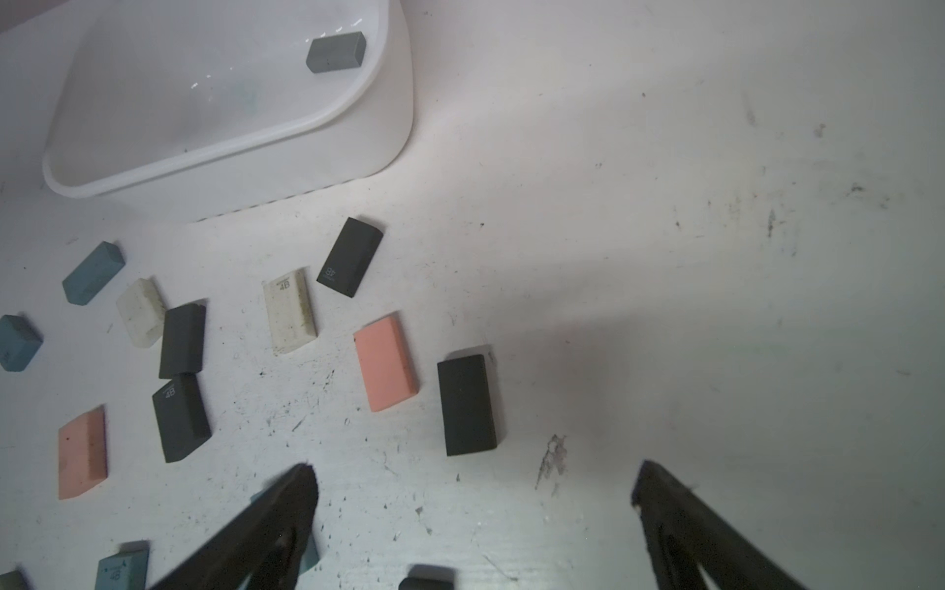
Which side of the blue eraser at pixel (103,263), right or left as the camera sees it, would you poke so that it slides farther from the black eraser at pixel (359,238)?
1) right
2) left
1) right
Suppose the black eraser at pixel (359,238) and the teal eraser at pixel (123,570) trade spots. Would the black eraser at pixel (359,238) then be the one farther right in the image?
1) no
2) yes
1) no
When the dark grey eraser at pixel (336,52) is pulled away from the blue eraser at pixel (103,263), which side of the dark grey eraser at pixel (336,52) goes last, left or right?
1) left
2) right
1) left
Moving your eyes upward from the bottom of the picture, which do you hit first: the teal eraser at pixel (123,570) or the blue eraser at pixel (103,263)?
1) the teal eraser
2) the blue eraser
1) the teal eraser
Putting the teal eraser at pixel (123,570) into the spot the dark grey eraser at pixel (336,52) currently occupies means moving it which way in the image, left or right?
1) right
2) left
1) right
